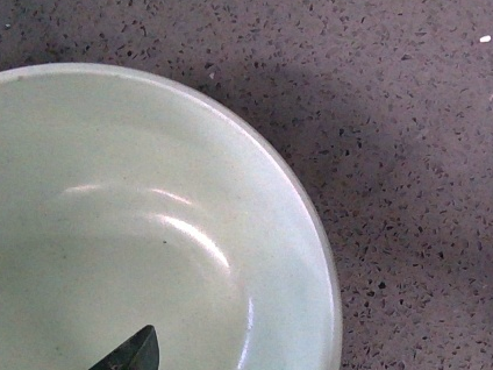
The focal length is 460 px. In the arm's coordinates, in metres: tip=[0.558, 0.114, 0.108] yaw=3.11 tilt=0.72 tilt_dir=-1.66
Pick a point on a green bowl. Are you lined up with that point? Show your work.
Green bowl: at (105, 205)
Where the gripper would land if it went straight down: (329, 337)
Offset right in the image ≈ -0.073 m
Offset up in the image ≈ 0.043 m
Image right, in the arm's axes = (cos(yaw), sin(yaw)) = (cos(3.11), sin(3.11)) = (-1.000, 0.032)
Image up, in the arm's axes = (-sin(yaw), cos(yaw)) = (-0.032, -1.000)
Move = offset right × image right + offset up × image up = -0.073 × (-1.000, 0.032) + 0.043 × (-0.032, -1.000) = (0.072, -0.045) m
New position = tip + move = (0.558, 0.114) + (0.072, -0.045) = (0.630, 0.069) m
Distance to move = √(0.072² + (-0.045)²) = 0.085 m
Lined up (within 0.02 m)? 0.085 ≥ 0.02, so no
